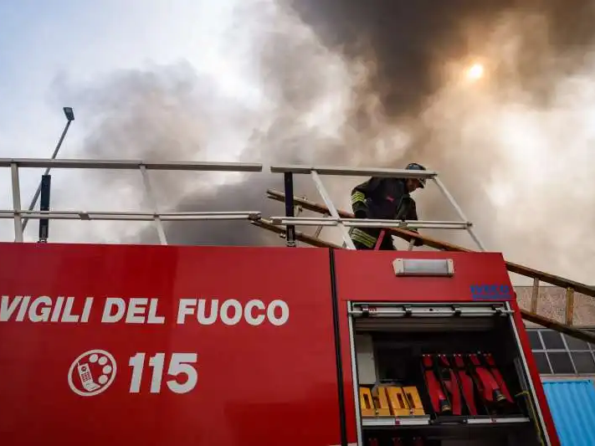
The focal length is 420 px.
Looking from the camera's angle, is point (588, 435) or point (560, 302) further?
point (560, 302)

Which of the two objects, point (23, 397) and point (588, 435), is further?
point (588, 435)

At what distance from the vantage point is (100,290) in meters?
3.43

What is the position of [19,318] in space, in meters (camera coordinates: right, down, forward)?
(-2.13, 0.73, 3.27)

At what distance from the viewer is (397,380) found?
4142mm

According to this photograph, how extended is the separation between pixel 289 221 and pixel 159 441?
7.03 feet

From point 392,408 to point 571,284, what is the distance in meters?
3.09

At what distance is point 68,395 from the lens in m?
2.99

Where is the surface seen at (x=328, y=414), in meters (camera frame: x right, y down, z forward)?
(0.23, 1.42, 3.09)

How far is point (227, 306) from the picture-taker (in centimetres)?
346

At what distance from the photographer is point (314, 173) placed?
4661 millimetres

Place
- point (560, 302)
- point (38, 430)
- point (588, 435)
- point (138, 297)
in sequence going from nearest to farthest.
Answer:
point (38, 430)
point (138, 297)
point (588, 435)
point (560, 302)

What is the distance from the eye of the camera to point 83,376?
10.0 ft

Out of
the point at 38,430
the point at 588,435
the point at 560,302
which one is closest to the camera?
the point at 38,430

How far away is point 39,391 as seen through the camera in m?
2.99

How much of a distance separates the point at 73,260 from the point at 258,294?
158 cm

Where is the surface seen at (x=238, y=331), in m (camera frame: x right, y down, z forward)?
(-0.47, 0.87, 3.35)

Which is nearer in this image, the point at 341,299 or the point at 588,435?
the point at 341,299

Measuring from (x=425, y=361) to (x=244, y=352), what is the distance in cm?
181

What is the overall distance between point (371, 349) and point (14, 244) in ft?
10.7

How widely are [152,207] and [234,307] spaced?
4.62 ft

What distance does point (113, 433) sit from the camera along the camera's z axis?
2.90 meters

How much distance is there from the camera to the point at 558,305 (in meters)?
21.1
